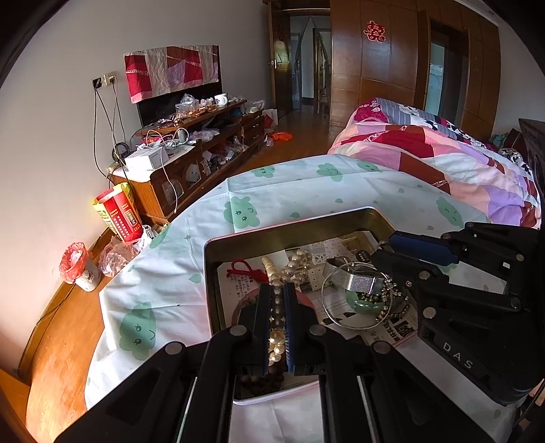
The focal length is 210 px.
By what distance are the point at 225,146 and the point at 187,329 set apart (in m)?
1.618

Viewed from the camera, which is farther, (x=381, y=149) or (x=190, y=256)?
(x=381, y=149)

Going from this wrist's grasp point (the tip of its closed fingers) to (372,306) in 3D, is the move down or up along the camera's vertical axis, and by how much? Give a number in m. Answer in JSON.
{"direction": "down", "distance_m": 0.030}

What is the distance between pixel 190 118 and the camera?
107.9cm

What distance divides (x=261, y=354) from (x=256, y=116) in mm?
1990

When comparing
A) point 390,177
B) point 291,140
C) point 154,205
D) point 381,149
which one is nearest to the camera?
point 390,177

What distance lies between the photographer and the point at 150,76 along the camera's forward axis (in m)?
0.835

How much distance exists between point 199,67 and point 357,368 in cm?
184.1

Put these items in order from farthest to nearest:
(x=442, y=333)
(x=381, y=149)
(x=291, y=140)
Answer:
1. (x=291, y=140)
2. (x=381, y=149)
3. (x=442, y=333)

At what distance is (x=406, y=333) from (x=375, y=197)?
8.83 inches

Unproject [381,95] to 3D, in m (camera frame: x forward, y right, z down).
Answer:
(2.092, 1.442, -1.877)

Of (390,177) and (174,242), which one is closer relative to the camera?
(174,242)

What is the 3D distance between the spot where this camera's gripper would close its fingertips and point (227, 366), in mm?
74

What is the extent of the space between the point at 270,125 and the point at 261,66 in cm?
89.9

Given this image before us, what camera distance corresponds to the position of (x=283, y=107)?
3019mm

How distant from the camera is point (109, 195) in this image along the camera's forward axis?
0.921 meters

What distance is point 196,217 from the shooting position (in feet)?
0.914

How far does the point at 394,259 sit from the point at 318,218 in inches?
4.22

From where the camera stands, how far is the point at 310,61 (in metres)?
3.503

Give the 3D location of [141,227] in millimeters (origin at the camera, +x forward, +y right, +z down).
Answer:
(1094, -809, -47)

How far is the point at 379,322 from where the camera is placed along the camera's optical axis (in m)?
0.160

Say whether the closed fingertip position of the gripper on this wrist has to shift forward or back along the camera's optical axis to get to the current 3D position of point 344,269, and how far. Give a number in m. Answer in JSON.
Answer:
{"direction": "forward", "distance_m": 0.052}

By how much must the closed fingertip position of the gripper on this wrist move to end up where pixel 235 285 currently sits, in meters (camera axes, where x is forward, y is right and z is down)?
(0.075, -0.039, 0.017)

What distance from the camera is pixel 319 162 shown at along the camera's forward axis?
15.26 inches

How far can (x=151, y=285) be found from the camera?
0.197 meters

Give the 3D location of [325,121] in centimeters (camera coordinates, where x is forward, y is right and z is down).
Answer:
(302.1, 84.0, -186.5)

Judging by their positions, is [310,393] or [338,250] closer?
[310,393]
